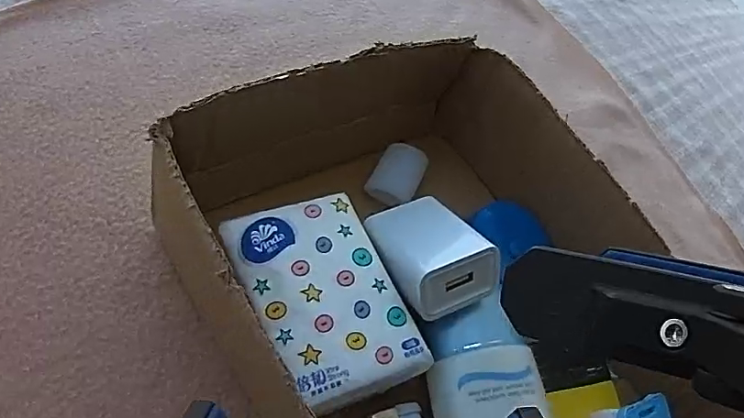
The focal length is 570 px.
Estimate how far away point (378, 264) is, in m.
0.207
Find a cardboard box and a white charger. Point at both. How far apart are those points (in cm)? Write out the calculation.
Cardboard box: pixel (294, 137), depth ≈ 23.0 cm
White charger: pixel (441, 261), depth ≈ 19.9 cm
Difference across the image ≈ 7.7 cm
Depth difference = 23.0 − 19.9 = 3.1 cm
Straight-line distance = √(difference across the image² + depth difference²) = √(7.7² + 3.1²) = 8.3 cm
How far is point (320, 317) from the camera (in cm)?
18.7
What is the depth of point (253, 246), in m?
0.194
